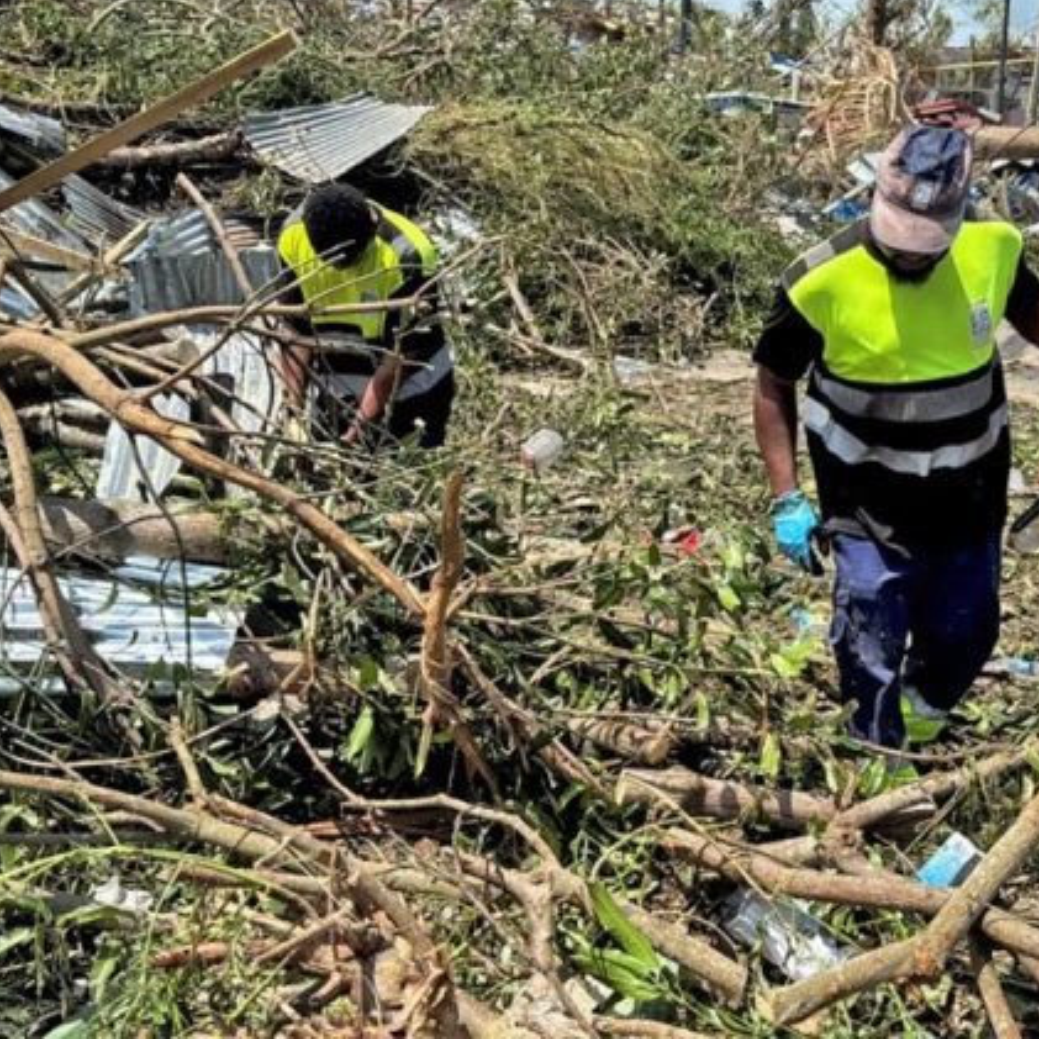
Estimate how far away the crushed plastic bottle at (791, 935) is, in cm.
217.4
